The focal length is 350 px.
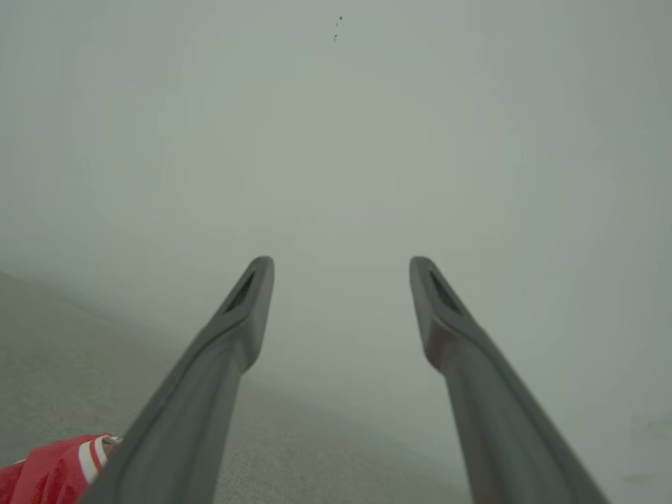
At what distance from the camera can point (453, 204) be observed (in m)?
0.50

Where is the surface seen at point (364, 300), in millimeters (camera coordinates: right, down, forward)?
(46, 79, 554)

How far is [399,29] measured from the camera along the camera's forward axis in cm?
47.4

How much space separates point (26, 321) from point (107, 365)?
131mm

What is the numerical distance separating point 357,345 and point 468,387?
515mm

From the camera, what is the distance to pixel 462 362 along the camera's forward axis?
0.07 m

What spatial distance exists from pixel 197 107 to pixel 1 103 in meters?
0.46

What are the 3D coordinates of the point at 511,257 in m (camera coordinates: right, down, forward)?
(0.252, 0.008, 0.490)

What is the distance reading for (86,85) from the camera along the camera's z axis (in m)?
0.61

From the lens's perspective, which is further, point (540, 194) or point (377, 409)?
point (377, 409)

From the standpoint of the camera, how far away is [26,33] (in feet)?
2.02

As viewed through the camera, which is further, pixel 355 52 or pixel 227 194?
pixel 227 194

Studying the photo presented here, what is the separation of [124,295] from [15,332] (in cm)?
27.6

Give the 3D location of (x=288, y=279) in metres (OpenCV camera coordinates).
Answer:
(-0.081, 0.047, 0.579)

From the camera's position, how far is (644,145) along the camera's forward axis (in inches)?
16.77

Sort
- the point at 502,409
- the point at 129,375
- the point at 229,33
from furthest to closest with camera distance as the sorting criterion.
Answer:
the point at 229,33
the point at 129,375
the point at 502,409

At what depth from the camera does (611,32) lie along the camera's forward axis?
41.6 centimetres

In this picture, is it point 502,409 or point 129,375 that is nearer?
point 502,409

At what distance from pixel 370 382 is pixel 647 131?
531 mm

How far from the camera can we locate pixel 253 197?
568 mm

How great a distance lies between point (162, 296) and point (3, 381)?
323 mm

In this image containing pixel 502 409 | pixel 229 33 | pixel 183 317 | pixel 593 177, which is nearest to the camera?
pixel 502 409

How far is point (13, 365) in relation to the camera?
0.35 m
